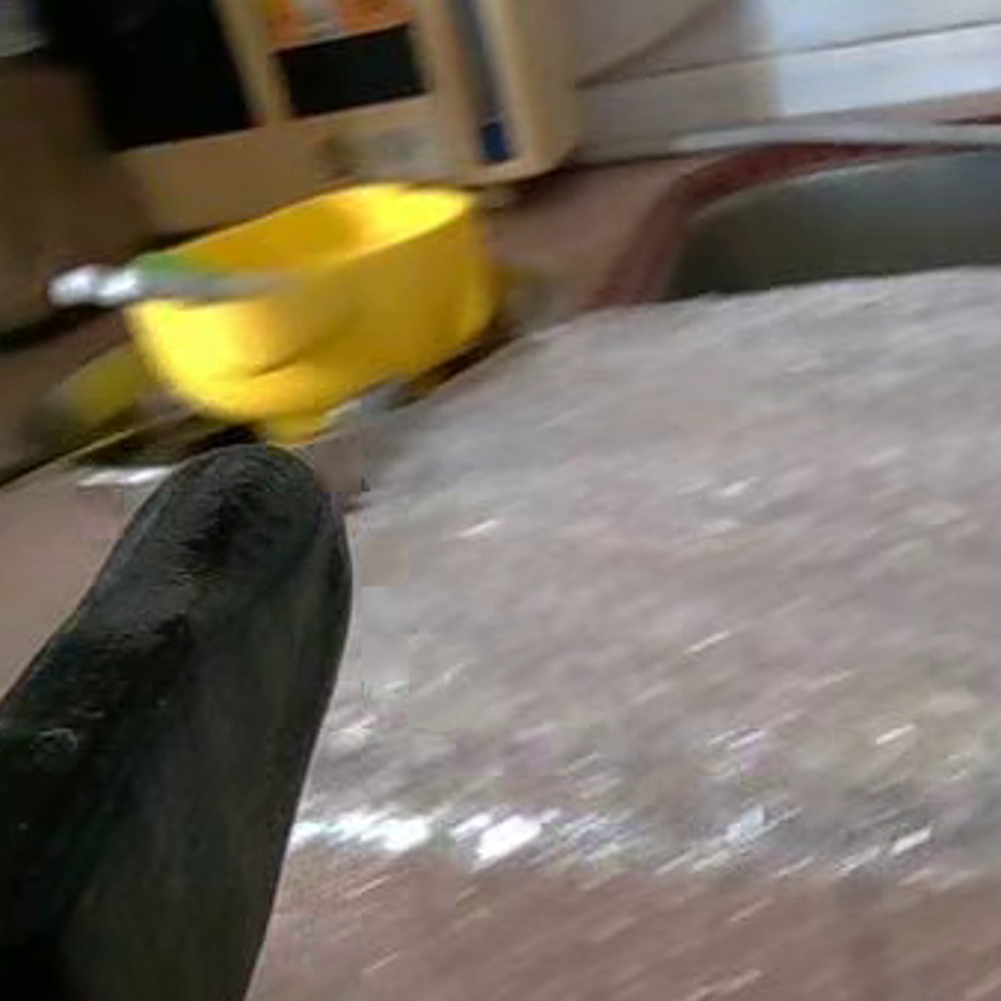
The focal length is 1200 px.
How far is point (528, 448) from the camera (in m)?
0.292
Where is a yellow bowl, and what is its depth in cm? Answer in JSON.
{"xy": [386, 268], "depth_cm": 34.0}
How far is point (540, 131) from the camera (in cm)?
57.7
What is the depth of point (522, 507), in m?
0.270
